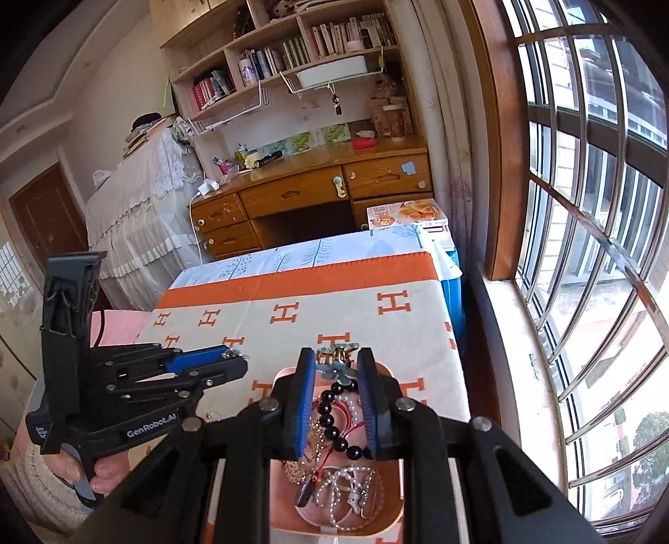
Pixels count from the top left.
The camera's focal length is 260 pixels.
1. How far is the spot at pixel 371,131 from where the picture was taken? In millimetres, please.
1231 mm.
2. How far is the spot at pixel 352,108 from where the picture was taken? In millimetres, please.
1162 mm.
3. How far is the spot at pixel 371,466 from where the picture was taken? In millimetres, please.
201 mm.
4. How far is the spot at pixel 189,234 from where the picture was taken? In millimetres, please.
1274 mm.
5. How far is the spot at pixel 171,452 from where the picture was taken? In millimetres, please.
51 mm.
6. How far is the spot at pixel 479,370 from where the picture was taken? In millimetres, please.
842 mm.
